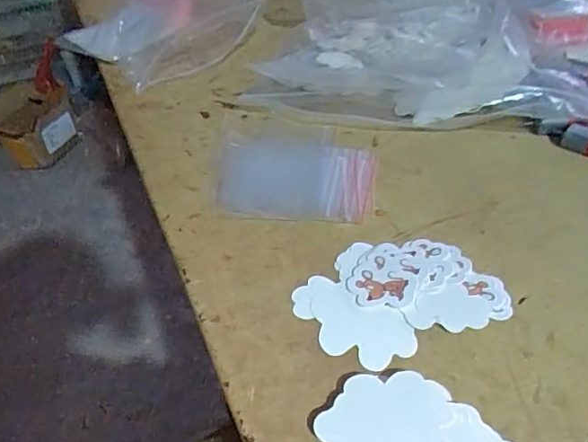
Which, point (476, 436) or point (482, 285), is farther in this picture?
point (482, 285)

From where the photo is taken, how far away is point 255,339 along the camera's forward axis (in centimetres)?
29.9

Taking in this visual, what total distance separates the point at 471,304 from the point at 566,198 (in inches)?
5.31

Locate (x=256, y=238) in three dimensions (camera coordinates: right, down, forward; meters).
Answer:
(-0.027, 0.012, 0.358)

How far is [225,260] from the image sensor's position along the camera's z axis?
0.347 m

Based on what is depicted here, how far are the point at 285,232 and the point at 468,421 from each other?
168 mm

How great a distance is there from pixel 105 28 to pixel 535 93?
1.490 feet

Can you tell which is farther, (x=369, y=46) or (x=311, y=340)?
(x=369, y=46)

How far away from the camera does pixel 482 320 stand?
30.0cm

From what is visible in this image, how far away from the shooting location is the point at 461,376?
27.8 cm

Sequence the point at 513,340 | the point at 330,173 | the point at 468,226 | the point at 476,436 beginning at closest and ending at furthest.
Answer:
the point at 476,436, the point at 513,340, the point at 468,226, the point at 330,173

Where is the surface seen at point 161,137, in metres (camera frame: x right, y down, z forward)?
(-0.119, -0.074, 0.456)

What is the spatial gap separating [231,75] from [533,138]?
29.2cm

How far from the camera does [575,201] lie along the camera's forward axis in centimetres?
37.9

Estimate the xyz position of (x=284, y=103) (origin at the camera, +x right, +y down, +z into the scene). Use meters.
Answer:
(-0.010, -0.109, 0.481)

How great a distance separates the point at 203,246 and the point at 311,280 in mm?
83

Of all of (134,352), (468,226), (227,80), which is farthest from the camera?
(134,352)

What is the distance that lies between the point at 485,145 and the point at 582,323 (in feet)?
0.592

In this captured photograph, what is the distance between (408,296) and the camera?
311mm

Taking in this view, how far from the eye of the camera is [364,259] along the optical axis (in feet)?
1.103

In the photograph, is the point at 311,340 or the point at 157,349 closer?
the point at 311,340

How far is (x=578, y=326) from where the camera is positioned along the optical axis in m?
0.298

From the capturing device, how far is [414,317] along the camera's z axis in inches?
11.91
